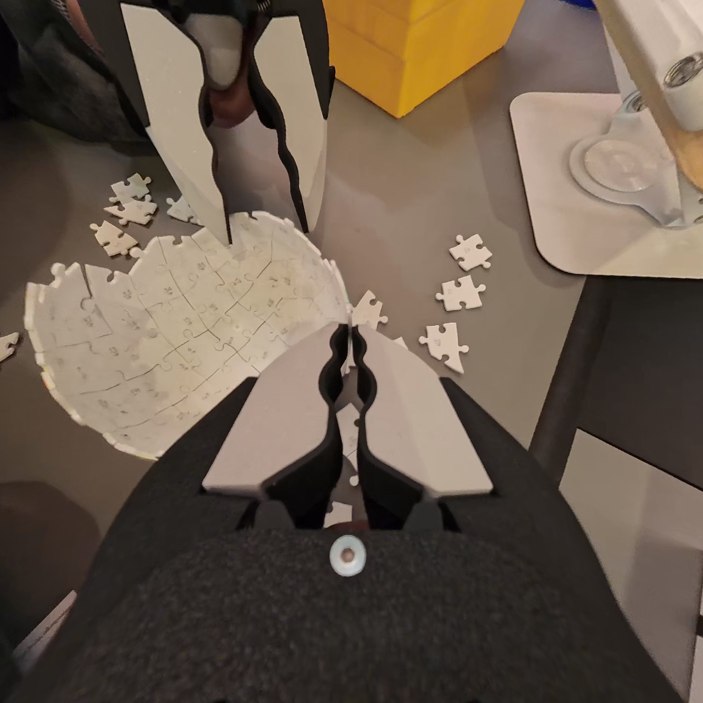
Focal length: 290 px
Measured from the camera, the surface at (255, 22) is 14.1 cm away.
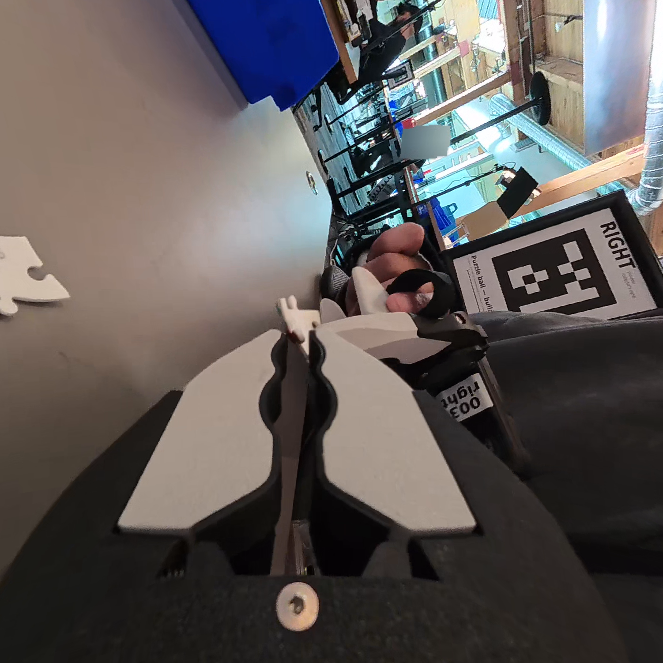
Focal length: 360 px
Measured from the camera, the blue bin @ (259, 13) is 33.5 cm away.
